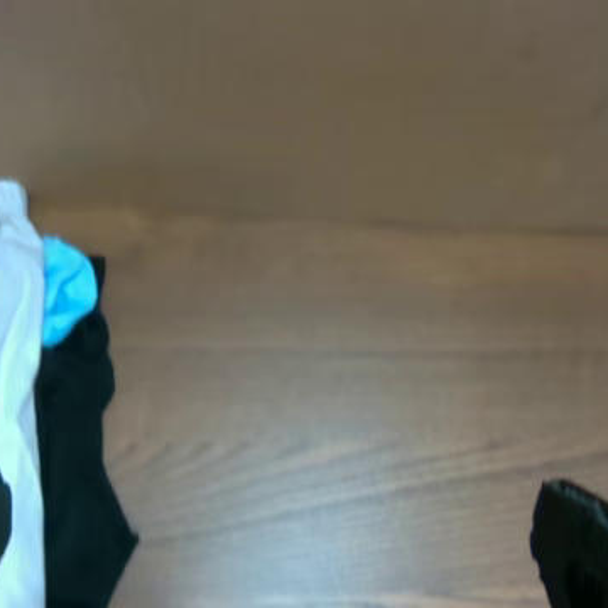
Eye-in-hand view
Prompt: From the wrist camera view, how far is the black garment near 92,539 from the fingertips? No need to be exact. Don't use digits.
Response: Fourteen inches

